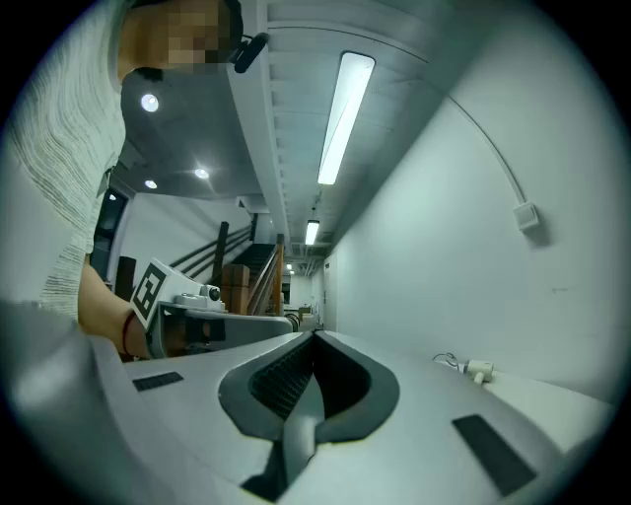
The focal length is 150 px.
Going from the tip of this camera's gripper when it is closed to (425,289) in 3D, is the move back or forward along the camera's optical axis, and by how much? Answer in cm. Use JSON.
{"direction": "forward", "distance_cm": 69.4}

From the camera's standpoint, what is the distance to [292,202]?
2343 mm

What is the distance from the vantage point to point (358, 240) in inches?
78.41

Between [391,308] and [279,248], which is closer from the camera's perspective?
[391,308]

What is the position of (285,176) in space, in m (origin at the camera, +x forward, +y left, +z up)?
(1.781, 0.388, 1.000)

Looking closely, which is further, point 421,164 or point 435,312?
point 421,164

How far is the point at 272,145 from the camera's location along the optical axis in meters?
1.176

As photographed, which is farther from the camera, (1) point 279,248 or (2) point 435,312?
(1) point 279,248

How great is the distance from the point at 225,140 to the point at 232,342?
2.464m

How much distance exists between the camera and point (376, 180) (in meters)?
1.493

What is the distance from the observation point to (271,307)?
258.0 centimetres

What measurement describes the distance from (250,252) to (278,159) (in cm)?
297.2

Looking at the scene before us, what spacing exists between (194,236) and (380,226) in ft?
9.212

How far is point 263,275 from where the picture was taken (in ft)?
5.760

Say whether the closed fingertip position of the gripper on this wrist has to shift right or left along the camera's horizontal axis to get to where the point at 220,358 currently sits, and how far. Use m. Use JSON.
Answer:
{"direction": "left", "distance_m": 0.040}

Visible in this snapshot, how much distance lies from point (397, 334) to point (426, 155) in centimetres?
132.7

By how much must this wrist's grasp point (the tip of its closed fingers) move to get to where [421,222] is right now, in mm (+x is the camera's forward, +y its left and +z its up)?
(760, -721, 260)

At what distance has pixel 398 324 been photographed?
1.013m

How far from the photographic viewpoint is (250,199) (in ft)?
11.688

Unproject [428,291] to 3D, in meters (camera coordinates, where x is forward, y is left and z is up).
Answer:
(0.776, -0.700, -0.238)

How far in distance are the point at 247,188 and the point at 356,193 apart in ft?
6.619

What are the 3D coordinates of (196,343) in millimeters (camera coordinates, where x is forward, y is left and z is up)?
(101, 107, -82)

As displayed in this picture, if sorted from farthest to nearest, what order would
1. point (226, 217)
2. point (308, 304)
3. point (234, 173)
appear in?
point (308, 304) > point (226, 217) > point (234, 173)

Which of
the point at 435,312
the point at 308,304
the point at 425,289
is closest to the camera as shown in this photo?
the point at 435,312

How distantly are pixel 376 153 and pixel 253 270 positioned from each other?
3.313 meters

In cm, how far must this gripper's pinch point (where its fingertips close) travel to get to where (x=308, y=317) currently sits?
441.3

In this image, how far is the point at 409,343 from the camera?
0.850 metres
